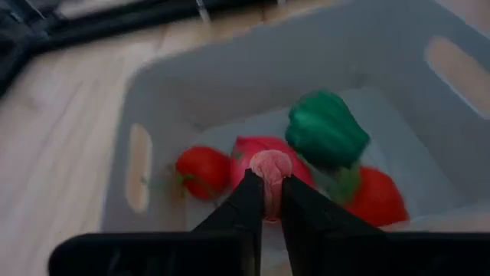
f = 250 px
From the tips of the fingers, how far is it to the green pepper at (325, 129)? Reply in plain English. Distance from the claw tips to the green pepper at (325, 129) is estimated at 6.4 centimeters.
